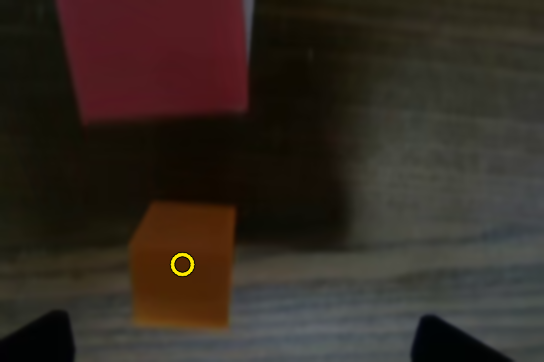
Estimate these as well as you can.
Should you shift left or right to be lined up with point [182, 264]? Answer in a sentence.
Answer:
That's left.
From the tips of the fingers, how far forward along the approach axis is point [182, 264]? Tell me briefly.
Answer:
0.010 m ahead.
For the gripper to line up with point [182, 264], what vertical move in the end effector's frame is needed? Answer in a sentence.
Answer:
Shift 0.014 m up to line up.
